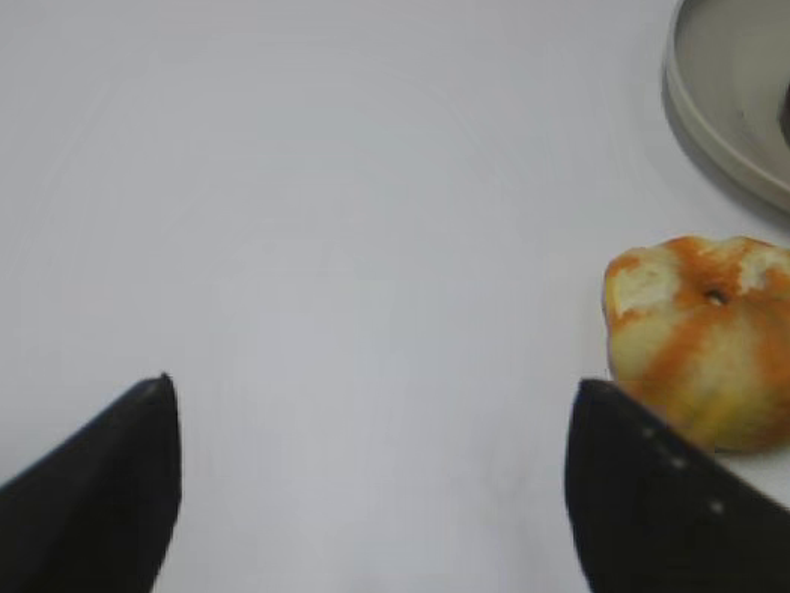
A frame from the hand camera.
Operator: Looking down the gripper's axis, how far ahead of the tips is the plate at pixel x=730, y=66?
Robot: 13.7 inches.
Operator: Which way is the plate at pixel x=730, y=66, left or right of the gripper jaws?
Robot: Right.
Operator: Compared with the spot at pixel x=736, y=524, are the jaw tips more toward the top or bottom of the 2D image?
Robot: Top.
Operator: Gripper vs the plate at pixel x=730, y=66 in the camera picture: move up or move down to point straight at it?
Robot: Up.
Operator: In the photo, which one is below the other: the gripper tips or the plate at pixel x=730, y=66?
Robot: The gripper tips.
